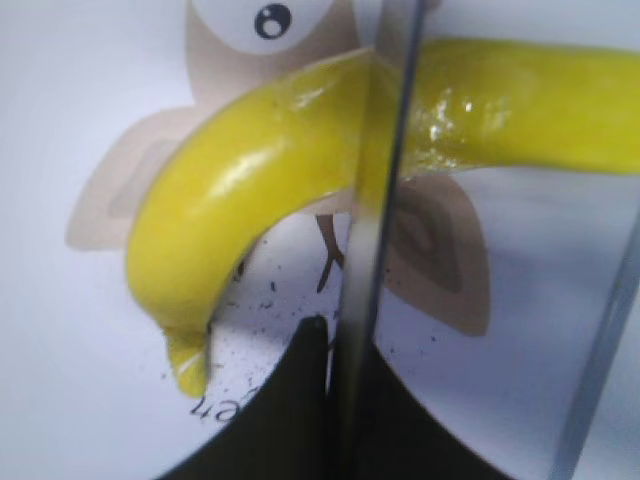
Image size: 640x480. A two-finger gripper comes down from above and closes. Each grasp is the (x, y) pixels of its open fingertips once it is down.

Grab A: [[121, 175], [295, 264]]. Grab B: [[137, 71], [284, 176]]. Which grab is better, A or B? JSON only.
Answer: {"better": "A", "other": "finger_hits_object"}

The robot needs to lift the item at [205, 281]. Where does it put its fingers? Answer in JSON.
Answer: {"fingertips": [[134, 162], [291, 260]]}

